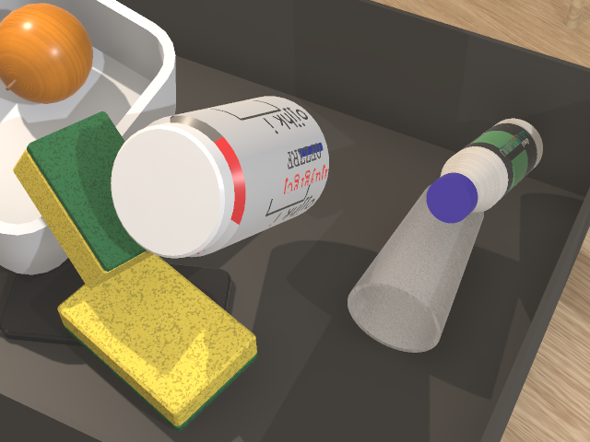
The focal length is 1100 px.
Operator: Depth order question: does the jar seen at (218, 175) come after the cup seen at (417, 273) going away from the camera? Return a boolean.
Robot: False
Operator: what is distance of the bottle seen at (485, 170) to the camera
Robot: About 71.7 cm.
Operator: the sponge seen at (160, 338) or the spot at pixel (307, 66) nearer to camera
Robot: The sponge seen at (160, 338).
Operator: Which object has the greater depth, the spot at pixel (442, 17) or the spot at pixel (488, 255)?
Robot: The spot at pixel (442, 17).
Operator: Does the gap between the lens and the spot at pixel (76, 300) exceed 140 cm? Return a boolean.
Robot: False
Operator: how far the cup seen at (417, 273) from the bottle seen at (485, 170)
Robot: About 8.0 cm.
